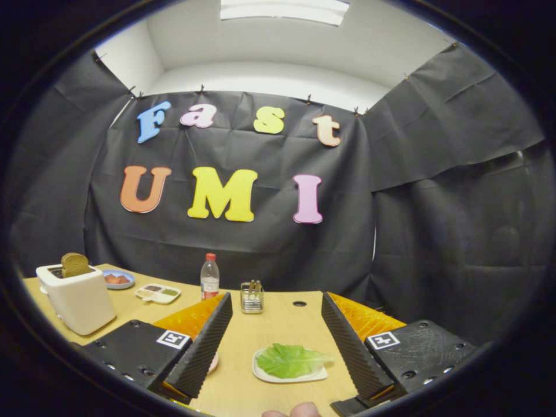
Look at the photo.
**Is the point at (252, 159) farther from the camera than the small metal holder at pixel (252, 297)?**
Yes.

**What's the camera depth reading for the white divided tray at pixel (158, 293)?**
52.2 centimetres.

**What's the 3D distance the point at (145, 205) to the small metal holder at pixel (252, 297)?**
81.3 centimetres.

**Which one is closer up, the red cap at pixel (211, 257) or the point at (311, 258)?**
The red cap at pixel (211, 257).

